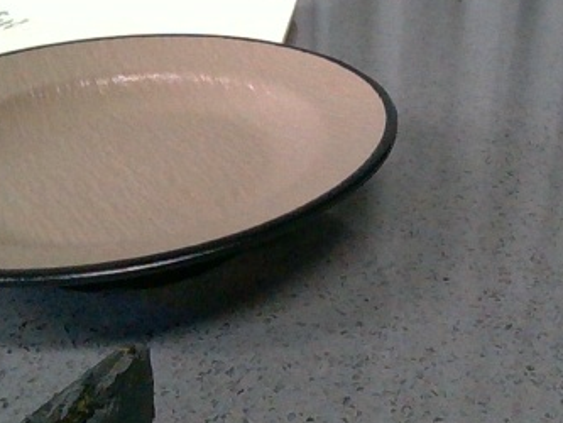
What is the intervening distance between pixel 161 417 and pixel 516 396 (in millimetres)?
107

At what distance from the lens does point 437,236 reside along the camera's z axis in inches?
11.09

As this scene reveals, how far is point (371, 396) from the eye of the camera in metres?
0.203

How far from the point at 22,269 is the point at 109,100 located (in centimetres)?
17.6

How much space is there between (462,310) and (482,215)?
0.236 ft

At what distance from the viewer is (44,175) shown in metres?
0.306

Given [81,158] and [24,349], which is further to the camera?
[81,158]

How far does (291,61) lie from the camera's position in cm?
34.8

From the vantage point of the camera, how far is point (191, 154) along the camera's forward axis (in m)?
0.314

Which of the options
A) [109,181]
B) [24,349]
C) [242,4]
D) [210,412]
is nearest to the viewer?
[210,412]

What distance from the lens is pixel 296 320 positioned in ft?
0.777

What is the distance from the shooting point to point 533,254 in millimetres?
265

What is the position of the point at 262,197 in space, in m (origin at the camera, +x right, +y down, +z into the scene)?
(-0.007, -0.006, 0.266)

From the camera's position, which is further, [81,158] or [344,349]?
[81,158]

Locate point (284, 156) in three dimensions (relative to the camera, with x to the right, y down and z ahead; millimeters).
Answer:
(2, -24, 301)

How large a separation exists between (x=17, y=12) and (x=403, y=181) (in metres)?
0.444

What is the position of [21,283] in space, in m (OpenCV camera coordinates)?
(-0.071, 0.020, 0.194)

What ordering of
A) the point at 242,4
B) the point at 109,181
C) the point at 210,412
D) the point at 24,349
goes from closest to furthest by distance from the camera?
the point at 210,412 < the point at 24,349 < the point at 109,181 < the point at 242,4

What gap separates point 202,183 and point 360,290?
0.286ft

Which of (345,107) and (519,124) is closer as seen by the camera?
(345,107)

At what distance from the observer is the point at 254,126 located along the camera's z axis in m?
0.330

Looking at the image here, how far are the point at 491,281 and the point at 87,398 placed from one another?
0.194 metres

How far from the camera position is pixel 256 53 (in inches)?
14.12
